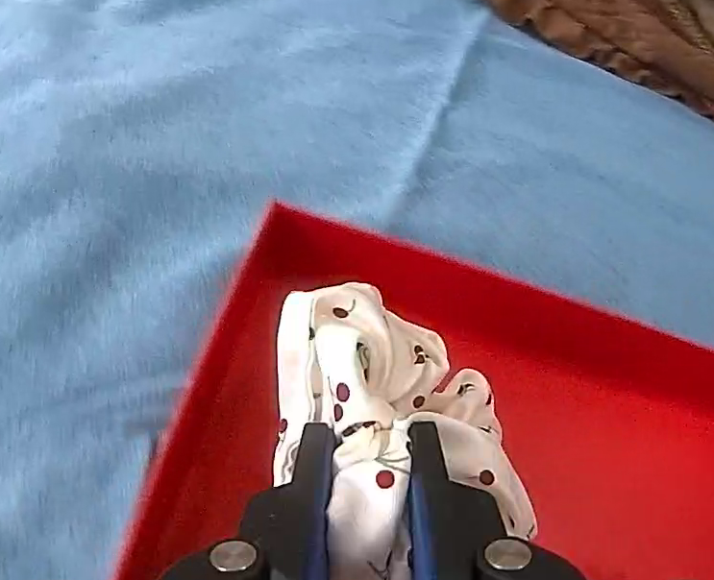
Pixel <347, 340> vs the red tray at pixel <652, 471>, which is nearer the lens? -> Pixel <347, 340> is in front.
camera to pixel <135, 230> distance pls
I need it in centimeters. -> Maybe 21.9 centimeters.
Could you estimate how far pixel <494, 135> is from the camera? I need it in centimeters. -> That's 30.3 centimeters.
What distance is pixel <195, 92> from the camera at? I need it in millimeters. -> 275 millimeters or so.
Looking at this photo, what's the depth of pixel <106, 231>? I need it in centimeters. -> 21.5 centimeters or so.
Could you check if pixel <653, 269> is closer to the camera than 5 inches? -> no
